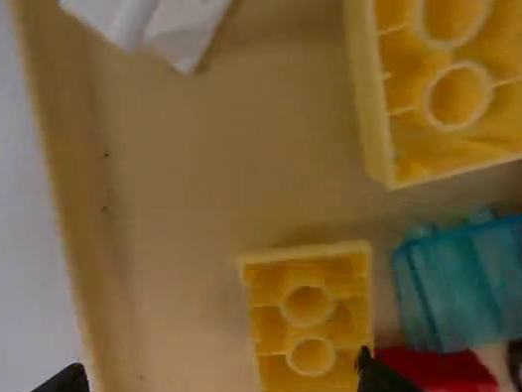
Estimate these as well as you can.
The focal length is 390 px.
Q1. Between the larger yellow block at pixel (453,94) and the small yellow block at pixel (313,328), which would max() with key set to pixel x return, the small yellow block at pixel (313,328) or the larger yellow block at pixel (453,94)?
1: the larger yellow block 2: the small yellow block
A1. 1

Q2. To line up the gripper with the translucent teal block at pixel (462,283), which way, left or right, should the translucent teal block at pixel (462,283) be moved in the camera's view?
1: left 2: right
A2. 1

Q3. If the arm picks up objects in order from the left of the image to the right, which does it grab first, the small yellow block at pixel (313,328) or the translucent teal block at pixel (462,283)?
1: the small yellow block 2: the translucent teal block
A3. 1

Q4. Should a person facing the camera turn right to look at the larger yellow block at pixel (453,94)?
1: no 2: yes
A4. 1

